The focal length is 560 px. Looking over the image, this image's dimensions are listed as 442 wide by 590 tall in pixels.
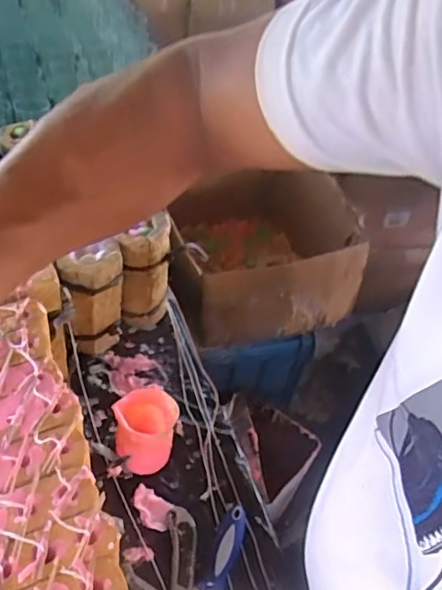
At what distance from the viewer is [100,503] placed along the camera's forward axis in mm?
448

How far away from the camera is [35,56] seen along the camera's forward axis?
1.339 meters

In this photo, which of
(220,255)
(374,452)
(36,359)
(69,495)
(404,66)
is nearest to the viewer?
(404,66)

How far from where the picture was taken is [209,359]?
4.144 ft

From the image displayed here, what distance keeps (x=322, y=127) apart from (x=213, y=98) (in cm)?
8.0

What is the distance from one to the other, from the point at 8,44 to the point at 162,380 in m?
0.957

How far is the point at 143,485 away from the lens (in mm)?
691

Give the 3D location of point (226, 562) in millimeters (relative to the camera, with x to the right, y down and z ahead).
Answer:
(8, 314, 610)

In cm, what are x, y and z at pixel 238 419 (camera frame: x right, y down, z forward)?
(4.0, 30.3, 131.4)

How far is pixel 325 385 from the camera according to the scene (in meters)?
1.872

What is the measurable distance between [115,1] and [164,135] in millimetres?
1313

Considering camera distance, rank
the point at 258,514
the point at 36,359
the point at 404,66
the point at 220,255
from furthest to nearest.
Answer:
the point at 220,255
the point at 258,514
the point at 36,359
the point at 404,66

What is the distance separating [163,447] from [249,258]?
2.537 feet

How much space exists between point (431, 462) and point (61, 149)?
0.946 ft

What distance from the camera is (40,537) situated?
1.362ft

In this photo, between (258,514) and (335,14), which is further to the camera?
(258,514)

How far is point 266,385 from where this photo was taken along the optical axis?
137.9 cm

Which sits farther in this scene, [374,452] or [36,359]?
[36,359]

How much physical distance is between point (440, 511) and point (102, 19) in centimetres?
146.1

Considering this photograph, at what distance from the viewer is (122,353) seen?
0.874 metres

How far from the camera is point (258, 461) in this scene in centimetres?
123.3

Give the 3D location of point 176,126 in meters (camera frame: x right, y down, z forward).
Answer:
(-0.033, -0.103, 0.399)
